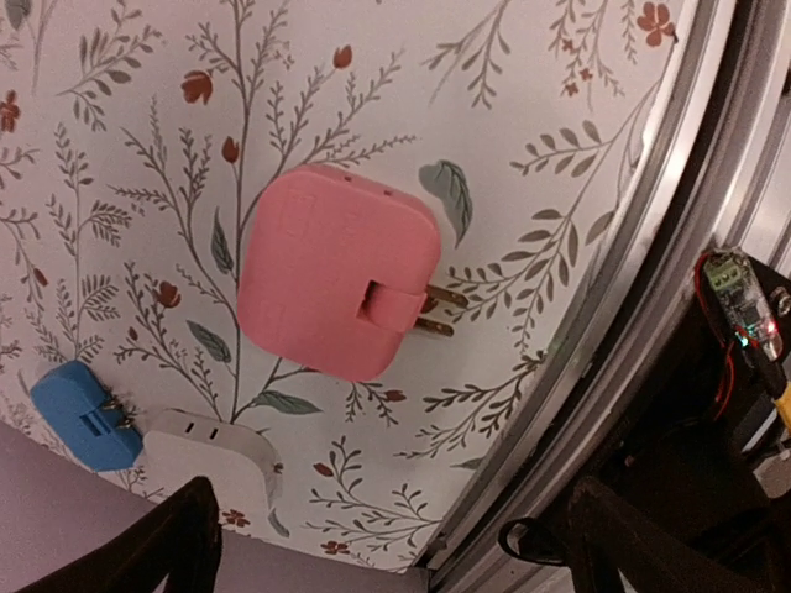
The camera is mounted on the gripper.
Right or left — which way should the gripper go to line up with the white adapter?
left

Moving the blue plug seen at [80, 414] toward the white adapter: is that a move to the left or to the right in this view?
right

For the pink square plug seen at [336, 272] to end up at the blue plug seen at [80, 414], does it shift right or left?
left

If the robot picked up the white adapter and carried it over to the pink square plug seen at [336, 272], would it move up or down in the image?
up

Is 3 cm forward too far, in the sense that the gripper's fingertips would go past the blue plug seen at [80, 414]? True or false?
False.

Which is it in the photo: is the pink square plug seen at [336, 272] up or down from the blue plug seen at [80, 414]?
up

